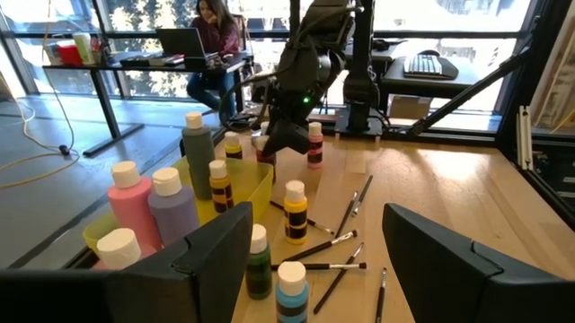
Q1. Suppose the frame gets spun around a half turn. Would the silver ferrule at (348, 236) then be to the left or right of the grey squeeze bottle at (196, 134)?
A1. Left.

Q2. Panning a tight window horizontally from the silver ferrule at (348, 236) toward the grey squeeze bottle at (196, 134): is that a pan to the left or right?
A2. Left.

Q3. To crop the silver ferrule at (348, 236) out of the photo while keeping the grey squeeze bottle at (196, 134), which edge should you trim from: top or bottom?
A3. Bottom.

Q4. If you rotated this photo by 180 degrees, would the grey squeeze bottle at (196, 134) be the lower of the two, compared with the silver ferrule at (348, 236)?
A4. Yes.

